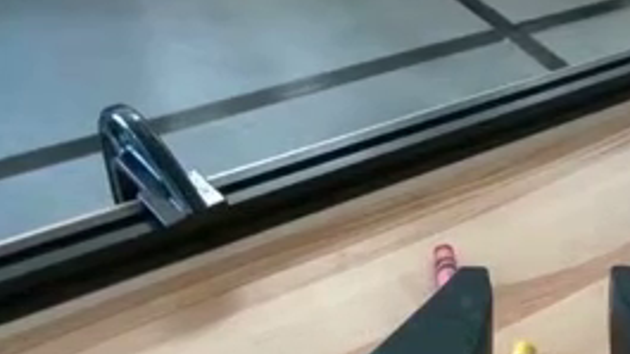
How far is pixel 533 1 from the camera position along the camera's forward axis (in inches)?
95.46

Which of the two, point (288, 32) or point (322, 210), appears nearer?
point (322, 210)

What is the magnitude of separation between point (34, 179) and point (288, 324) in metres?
1.59

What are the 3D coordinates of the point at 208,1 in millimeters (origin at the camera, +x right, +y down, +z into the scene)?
(-307, -530, 2441)

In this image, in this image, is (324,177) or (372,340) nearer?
(372,340)

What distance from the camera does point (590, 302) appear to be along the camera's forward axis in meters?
0.30

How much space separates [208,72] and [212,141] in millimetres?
309

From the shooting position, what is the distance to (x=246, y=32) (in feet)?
7.47

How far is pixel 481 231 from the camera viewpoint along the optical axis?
332mm

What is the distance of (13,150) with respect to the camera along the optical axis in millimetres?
1864

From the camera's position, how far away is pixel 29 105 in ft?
6.59

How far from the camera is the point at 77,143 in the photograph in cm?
188.0

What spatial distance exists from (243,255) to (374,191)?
6.7cm

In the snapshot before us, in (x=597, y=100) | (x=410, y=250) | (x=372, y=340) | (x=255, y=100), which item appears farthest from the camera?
(x=255, y=100)

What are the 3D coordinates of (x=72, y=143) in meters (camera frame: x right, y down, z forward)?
(-0.526, -0.075, 1.880)

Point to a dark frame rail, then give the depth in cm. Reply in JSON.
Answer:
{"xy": [431, 129], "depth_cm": 37.0}

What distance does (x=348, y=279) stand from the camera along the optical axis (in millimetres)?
315

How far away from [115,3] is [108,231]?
7.293 ft
